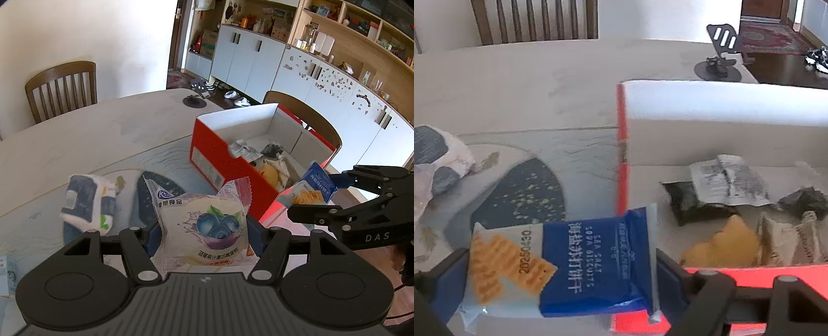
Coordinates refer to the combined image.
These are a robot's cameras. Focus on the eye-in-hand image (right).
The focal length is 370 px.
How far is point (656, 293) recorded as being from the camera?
0.12m

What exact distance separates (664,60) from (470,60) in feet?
1.20

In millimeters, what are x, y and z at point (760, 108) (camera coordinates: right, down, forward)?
(153, -64, 375)

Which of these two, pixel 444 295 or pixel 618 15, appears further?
pixel 618 15

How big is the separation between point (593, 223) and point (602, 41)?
2.015 feet

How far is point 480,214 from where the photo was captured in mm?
371

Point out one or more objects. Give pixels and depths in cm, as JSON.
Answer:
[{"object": "black phone stand", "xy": [719, 56], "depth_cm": 54.1}, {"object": "blue soda biscuit packet", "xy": [564, 266], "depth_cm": 12.3}, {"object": "red box", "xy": [816, 276], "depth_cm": 21.2}]

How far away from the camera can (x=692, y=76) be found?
59.1 centimetres

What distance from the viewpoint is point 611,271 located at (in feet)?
0.40

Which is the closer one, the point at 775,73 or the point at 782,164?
the point at 782,164

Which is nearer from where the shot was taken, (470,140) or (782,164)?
(782,164)

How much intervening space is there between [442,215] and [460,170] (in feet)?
0.19

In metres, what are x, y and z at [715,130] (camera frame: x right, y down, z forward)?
(0.104, -0.040, 0.395)

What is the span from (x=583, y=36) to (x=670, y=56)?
733mm

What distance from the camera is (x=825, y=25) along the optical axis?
238.2 cm

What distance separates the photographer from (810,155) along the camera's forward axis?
1.361ft

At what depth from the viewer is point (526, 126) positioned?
19.13 inches

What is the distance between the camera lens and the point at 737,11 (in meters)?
1.30
